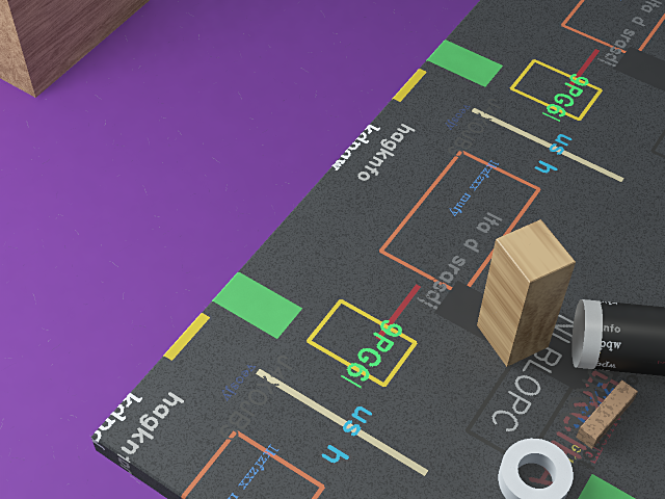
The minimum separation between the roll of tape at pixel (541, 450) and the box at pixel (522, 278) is 8.1 cm.
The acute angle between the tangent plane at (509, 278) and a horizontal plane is 90 deg.
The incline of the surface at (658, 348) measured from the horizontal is 46 deg.
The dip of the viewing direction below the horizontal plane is 53 deg.
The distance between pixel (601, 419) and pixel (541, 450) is 6.1 cm.
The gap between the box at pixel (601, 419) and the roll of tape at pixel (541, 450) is 2.8 cm.
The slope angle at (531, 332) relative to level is 90 deg.
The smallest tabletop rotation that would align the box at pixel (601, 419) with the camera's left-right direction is 47 deg.
